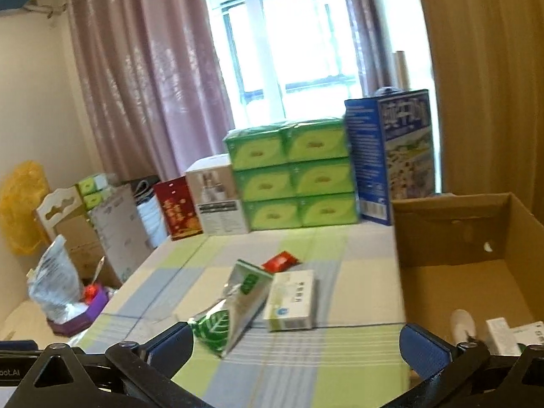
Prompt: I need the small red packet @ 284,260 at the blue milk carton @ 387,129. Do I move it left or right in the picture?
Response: right

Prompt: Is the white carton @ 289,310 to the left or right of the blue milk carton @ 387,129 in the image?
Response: left

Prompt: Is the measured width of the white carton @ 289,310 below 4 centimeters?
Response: no

